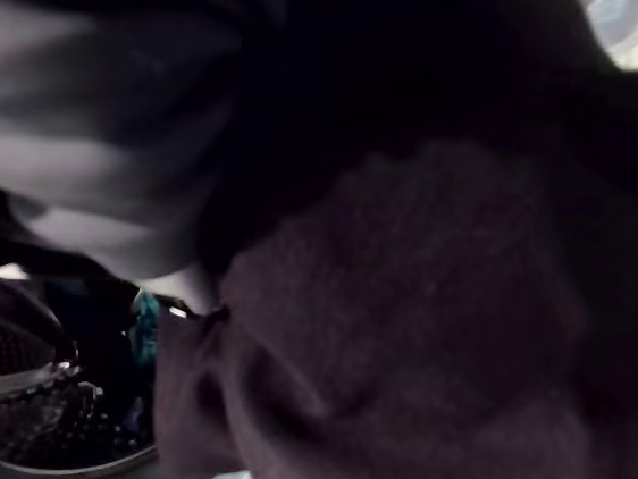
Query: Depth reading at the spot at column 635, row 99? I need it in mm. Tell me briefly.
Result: About 71 mm from the camera.
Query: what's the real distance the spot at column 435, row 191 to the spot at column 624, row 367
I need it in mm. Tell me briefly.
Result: Just about 45 mm.
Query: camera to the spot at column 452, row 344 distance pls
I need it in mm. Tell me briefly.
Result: About 67 mm from the camera.
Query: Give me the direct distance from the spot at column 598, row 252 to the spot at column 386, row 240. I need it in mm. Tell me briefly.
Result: About 39 mm apart.
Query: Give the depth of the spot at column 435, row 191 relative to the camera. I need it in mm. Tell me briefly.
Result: It's 71 mm away.
